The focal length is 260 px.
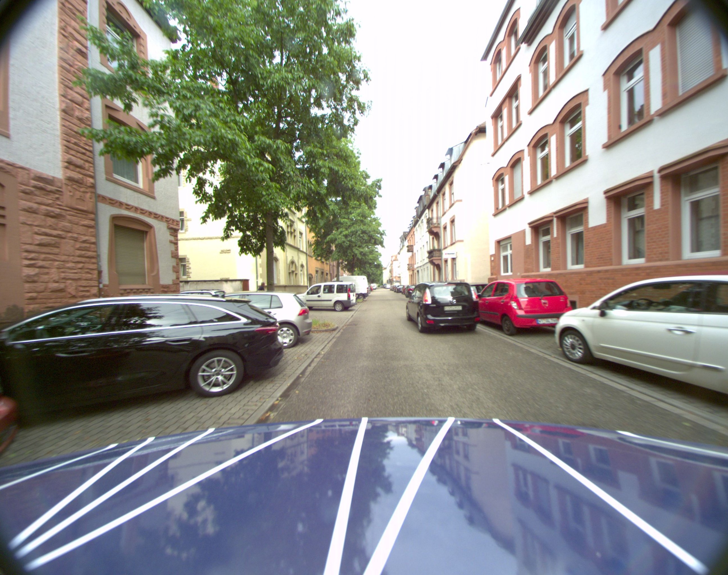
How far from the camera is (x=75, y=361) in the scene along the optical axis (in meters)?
2.92

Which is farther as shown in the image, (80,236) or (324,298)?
(324,298)

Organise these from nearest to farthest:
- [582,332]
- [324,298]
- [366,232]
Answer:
1. [582,332]
2. [324,298]
3. [366,232]

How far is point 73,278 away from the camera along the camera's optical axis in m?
6.72

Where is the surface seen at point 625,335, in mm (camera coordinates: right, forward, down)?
(3614, 3547, 629)

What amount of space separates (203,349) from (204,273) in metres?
18.2

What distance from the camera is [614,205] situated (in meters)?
7.28

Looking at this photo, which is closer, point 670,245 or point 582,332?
point 582,332

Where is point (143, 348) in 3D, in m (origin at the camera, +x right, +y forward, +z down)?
(-2.80, 3.23, 0.73)

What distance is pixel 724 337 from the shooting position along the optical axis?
265 cm

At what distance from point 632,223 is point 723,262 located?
2736 mm

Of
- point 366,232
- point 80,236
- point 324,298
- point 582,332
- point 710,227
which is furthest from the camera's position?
point 366,232

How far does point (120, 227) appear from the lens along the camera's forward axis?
827cm

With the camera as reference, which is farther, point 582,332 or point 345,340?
point 345,340

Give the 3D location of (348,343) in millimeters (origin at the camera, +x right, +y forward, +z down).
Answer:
(-518, 7610, 1586)

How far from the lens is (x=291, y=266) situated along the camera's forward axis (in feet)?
76.7

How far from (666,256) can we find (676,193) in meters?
1.42

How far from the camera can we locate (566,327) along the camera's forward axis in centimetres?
463

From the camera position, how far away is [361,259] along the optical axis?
39.0m

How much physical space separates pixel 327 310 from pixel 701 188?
15465 mm

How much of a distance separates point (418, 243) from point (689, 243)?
36.2 metres

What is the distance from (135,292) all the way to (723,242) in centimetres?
1516

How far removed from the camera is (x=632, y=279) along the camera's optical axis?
667 cm
